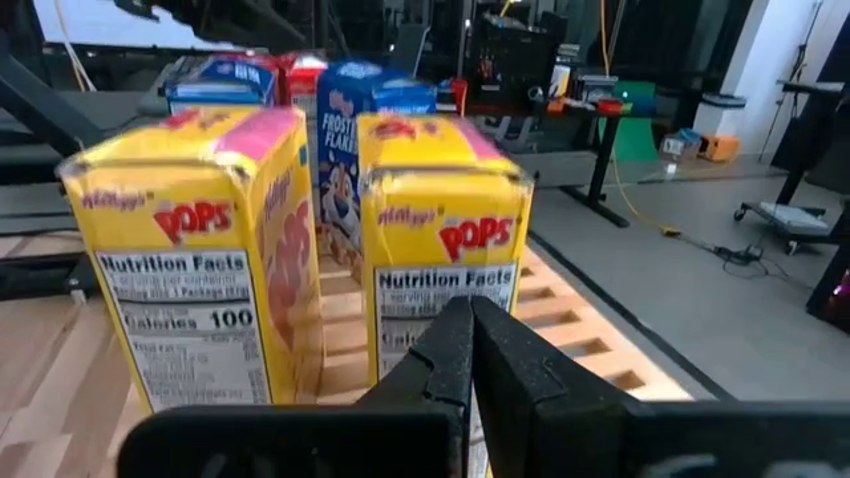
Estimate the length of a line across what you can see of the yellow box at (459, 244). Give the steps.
Actual size ≈ 3.9 cm
Endpoints: (364, 248), (524, 242)
Size in the image = √((524 - 364)² + (248 - 242)²) = 160 px
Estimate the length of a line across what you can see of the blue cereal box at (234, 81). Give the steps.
Actual size ≈ 5.2 cm
Endpoints: (167, 87), (277, 78)
Size in the image = √((277 - 167)² + (87 - 78)²) = 110 px
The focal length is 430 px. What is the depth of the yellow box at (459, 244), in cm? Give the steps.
Depth = focal length × actual size / size in the image = 430 × 3.9 / 160 = 10.5 cm
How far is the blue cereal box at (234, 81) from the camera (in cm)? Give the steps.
Depth = focal length × actual size / size in the image = 430 × 5.2 / 110 = 20.3 cm
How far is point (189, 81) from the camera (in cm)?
18.8
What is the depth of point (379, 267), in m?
0.11
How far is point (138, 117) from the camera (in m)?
0.96
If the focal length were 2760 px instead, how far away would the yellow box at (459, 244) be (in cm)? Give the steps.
Depth = focal length × actual size / size in the image = 2760 × 3.9 / 160 = 67.3 cm
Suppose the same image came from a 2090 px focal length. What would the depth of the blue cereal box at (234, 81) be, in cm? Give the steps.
Depth = focal length × actual size / size in the image = 2090 × 5.2 / 110 = 98.8 cm
